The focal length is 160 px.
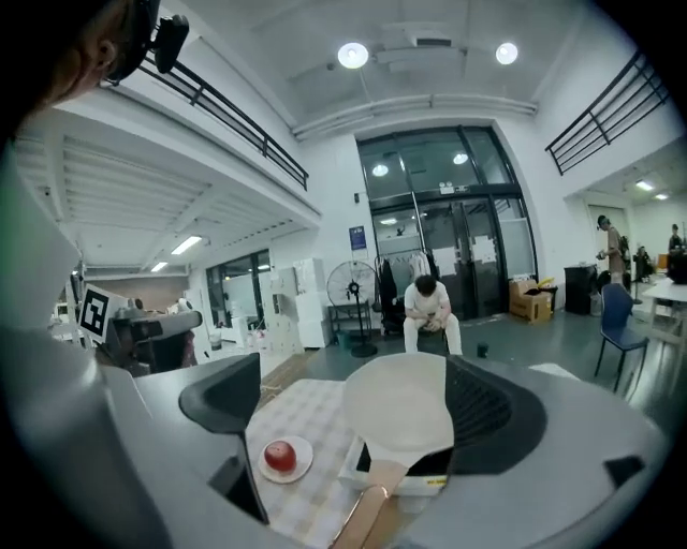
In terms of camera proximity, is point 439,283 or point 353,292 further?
point 353,292

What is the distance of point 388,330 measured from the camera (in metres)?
3.100

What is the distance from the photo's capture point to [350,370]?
2.117m

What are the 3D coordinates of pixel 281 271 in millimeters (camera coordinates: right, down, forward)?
(-1381, -144, 3273)

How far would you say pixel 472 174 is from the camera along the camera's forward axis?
9.383 feet

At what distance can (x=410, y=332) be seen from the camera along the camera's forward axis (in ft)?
6.320

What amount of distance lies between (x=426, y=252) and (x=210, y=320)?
733.7cm

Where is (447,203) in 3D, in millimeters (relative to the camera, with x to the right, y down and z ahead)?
(2133, -1630, 3022)

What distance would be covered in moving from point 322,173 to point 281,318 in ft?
11.263

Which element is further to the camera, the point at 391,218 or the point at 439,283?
the point at 391,218

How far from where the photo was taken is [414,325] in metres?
1.938

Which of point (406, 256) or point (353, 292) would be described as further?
point (406, 256)

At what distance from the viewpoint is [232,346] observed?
4.305 metres

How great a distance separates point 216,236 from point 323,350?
371.5 centimetres

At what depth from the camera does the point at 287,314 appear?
3298 millimetres

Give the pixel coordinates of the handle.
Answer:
[363, 518]

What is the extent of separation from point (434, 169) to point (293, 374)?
5.000 metres

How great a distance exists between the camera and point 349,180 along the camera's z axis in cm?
324.3
